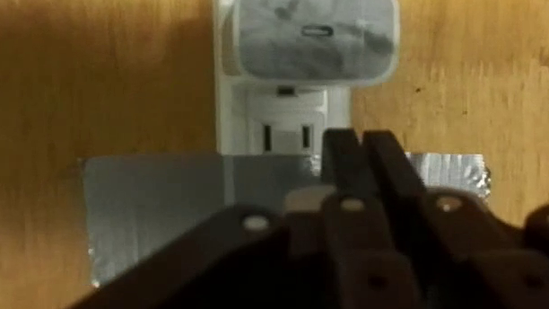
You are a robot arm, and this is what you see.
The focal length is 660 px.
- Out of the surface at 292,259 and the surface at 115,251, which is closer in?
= surface at 292,259
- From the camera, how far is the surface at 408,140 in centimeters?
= 24.7
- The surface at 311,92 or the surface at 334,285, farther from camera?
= surface at 311,92
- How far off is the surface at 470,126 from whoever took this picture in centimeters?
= 25.0
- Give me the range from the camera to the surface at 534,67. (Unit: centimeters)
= 25.3
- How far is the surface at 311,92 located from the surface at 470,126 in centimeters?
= 6.7
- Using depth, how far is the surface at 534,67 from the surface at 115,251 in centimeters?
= 17.0
